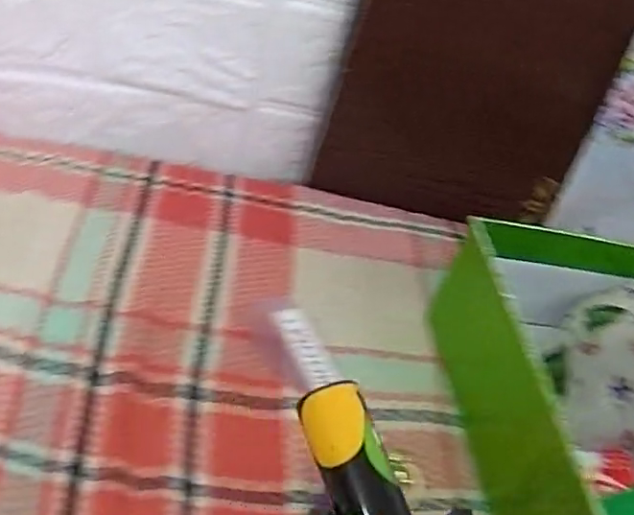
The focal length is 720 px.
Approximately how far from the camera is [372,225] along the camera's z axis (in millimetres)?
452

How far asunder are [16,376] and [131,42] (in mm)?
225

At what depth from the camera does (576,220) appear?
1.625 feet

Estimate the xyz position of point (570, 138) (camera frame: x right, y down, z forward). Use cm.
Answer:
(16.6, -8.3, 45.5)

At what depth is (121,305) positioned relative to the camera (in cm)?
34.0

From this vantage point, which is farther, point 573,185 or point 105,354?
point 573,185

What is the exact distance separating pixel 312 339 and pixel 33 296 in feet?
0.448

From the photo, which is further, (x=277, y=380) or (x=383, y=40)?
(x=383, y=40)

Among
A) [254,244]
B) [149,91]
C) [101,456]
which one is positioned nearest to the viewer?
[101,456]

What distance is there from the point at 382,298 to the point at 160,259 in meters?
0.122

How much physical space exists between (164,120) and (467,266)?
226mm

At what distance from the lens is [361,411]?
0.479 feet

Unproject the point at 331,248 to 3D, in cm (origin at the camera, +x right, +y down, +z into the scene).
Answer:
(0.8, -0.5, 42.0)

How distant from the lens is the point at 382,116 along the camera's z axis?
0.447m

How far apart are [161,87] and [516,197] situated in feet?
0.811

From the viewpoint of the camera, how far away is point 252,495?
10.92 inches

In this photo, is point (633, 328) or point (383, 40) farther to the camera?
point (383, 40)

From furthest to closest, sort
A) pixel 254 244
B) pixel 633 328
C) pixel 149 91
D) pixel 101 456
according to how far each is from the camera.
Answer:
pixel 149 91 > pixel 254 244 > pixel 633 328 > pixel 101 456

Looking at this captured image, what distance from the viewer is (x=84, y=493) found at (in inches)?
10.12

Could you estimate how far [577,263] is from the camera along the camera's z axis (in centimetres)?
37.8

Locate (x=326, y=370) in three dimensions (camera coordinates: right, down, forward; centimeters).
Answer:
(0.4, 5.2, 32.6)

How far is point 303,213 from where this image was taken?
1.458 feet

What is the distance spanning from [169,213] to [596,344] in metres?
0.242
